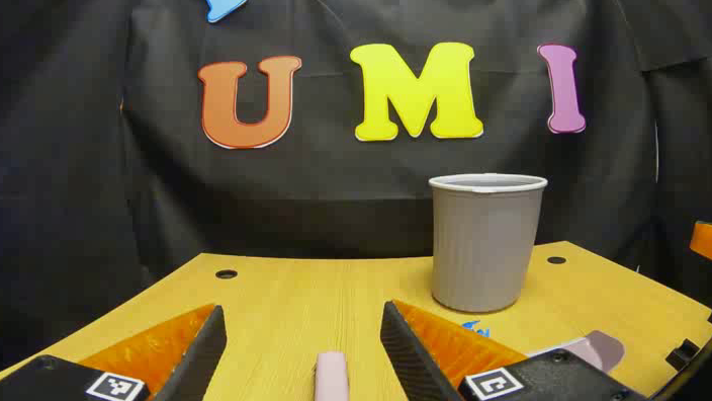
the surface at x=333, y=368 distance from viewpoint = 28.1 cm
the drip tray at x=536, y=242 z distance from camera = can't see any drip tray
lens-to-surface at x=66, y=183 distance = 52.3 cm
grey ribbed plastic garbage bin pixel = x=484, y=240
